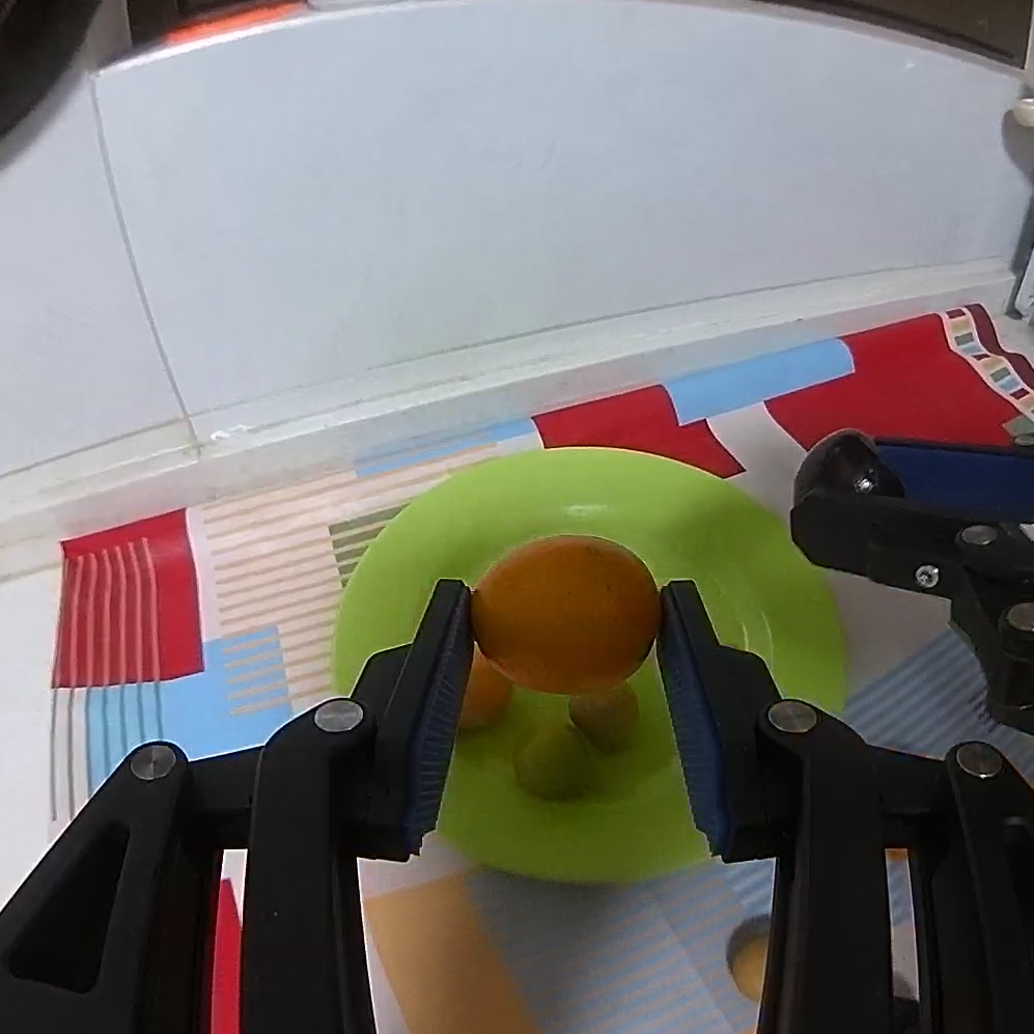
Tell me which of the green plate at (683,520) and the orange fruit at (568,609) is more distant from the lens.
the green plate
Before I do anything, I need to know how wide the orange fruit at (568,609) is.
3.4 centimeters
